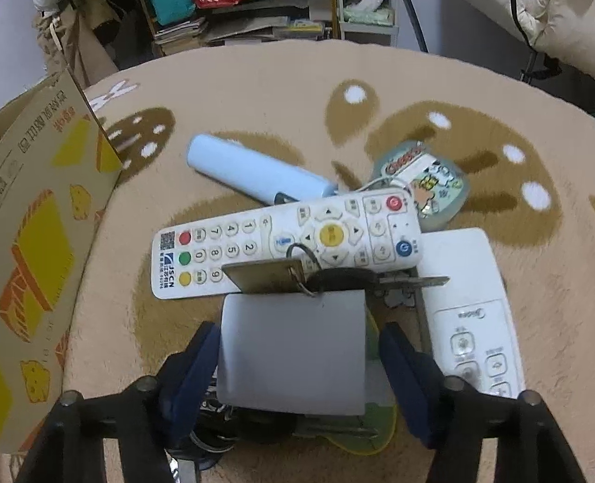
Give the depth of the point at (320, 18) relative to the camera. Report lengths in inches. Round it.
about 31 inches

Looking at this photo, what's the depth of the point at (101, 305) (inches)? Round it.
about 6 inches

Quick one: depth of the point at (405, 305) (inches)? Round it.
about 6 inches

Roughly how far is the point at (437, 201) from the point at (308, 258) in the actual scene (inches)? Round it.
about 3 inches

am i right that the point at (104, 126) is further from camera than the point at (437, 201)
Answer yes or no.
yes

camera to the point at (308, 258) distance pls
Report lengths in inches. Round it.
about 5 inches

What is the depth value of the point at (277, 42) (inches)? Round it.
about 13 inches

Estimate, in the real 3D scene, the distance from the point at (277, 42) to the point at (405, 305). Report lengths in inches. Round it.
about 15 inches

